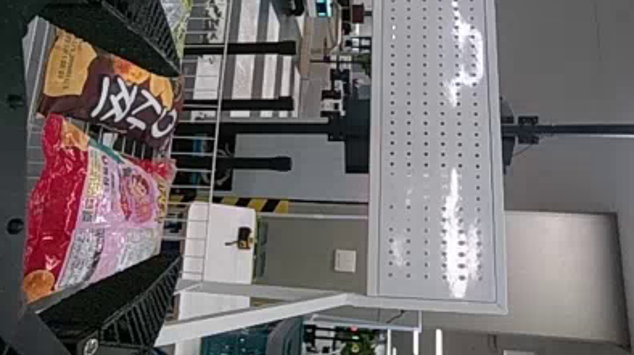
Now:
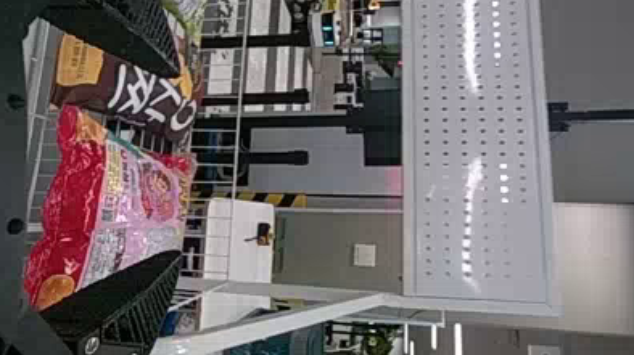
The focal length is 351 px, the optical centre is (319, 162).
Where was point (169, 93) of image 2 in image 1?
[150, 103]
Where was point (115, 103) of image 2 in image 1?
[97, 112]
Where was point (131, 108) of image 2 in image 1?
[113, 117]
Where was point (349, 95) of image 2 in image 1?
[337, 102]
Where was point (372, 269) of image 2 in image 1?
[352, 275]
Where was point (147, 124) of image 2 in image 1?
[128, 131]
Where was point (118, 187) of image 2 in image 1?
[98, 190]
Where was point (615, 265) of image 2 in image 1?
[584, 272]
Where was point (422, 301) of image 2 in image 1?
[383, 300]
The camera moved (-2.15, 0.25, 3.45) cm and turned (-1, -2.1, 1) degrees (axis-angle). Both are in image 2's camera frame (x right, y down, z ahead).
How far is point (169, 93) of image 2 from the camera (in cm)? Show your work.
In image 1: (150, 103)
Lens distortion: small
With the camera's turn undone = (150, 103) rotated by (1, 2.1, -1) degrees = (164, 101)
Shift in y = 101 - 93 = 8 px, too small to triangulate
Depth by eye ~ 40.5 cm
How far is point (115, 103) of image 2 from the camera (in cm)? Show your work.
In image 1: (97, 112)
Lens distortion: small
With the camera's turn undone = (97, 112) rotated by (1, 2.1, -1) degrees = (113, 111)
Shift in y = 111 - 103 = 8 px, too small to triangulate
Depth by eye ~ 33.4 cm
